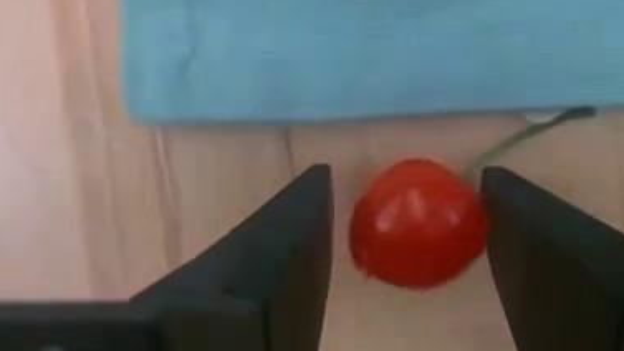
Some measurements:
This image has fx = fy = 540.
| the small red cherry camera depth | 10 centimeters. |
